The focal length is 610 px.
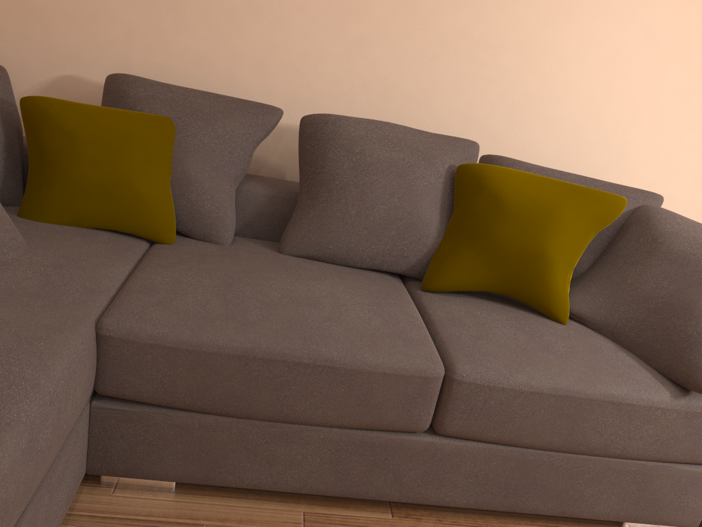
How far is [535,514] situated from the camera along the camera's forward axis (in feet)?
6.55

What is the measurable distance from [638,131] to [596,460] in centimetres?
186

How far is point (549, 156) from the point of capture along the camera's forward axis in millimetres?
3090

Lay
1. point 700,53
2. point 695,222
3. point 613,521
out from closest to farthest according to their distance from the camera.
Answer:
point 613,521, point 695,222, point 700,53

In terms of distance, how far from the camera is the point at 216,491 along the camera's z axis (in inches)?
74.5

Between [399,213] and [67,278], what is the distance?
1.19 metres

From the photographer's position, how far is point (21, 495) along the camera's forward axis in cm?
121

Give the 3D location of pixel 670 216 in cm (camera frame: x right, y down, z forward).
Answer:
(121, -18, 231)

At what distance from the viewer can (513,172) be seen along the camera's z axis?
7.80ft

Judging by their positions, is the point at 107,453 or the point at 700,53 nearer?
the point at 107,453

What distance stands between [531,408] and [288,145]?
5.65ft

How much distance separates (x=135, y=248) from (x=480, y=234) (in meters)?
1.26

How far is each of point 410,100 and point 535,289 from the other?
1.20 m

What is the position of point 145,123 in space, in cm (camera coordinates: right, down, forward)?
(-79, -54, 233)

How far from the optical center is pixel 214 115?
245 centimetres

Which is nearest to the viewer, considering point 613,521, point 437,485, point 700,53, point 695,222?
point 437,485

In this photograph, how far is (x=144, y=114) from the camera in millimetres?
2366

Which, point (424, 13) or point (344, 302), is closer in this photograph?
point (344, 302)

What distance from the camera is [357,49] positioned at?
9.27 feet

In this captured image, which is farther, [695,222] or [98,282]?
[695,222]

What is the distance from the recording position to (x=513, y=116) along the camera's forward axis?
300 centimetres

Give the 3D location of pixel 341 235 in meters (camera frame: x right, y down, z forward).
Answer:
(-0.04, -0.11, 2.36)

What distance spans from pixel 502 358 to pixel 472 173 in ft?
2.67
